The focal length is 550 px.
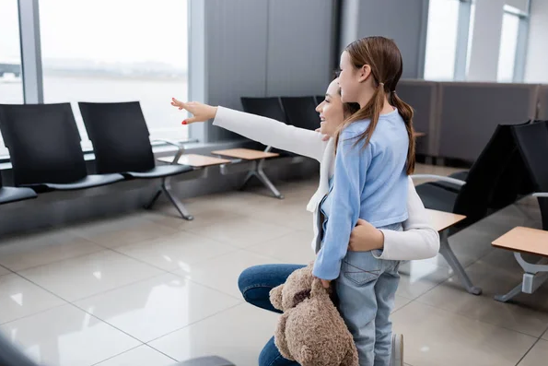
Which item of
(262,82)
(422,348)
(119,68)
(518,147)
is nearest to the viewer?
(422,348)

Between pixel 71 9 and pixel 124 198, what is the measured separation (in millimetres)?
1810

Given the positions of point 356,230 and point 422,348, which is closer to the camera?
point 356,230

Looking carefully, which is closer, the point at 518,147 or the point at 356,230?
the point at 356,230

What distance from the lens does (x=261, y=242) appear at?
434 cm

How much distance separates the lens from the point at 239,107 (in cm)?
653

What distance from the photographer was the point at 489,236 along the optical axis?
4.59 metres

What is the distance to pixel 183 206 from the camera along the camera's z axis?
16.6 ft

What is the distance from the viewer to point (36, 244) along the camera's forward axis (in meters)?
4.14

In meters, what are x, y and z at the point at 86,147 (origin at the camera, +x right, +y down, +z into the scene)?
(-1.79, -0.34, 5.28)

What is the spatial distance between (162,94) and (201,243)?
8.08 ft

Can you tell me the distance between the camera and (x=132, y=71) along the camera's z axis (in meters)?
5.85

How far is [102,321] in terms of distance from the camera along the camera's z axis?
9.54 ft

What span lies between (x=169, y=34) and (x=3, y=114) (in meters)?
2.36

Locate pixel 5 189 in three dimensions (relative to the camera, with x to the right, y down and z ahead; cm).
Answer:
(-192, 5, 396)

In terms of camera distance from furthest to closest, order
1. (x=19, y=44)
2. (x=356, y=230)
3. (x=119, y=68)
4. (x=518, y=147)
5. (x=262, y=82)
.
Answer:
(x=262, y=82)
(x=119, y=68)
(x=19, y=44)
(x=518, y=147)
(x=356, y=230)

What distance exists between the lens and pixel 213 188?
241 inches

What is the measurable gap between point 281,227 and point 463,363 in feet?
7.89

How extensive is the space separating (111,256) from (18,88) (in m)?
1.92

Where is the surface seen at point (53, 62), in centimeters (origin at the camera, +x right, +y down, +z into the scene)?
(-201, -110, 505)

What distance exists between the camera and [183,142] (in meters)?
6.20

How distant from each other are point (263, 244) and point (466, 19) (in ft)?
28.4

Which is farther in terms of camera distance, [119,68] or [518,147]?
[119,68]
